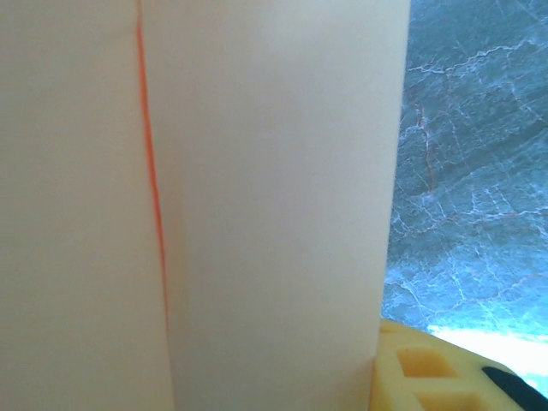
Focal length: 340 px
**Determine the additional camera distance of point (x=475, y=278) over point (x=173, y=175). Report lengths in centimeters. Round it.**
by 11 centimetres

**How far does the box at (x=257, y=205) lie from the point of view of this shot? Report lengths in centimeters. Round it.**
I'd say 5 centimetres.

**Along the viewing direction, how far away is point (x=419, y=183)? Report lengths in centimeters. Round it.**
It's 17 centimetres away.

